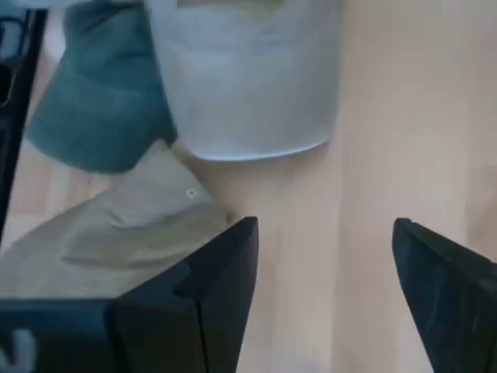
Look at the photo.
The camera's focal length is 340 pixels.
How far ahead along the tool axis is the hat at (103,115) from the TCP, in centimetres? 18.3
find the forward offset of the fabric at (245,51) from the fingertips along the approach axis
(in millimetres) 153
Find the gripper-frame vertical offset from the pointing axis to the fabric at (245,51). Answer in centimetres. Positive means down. -6.2
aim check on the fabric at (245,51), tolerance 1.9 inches Nope
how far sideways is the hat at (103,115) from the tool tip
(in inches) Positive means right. -6.6
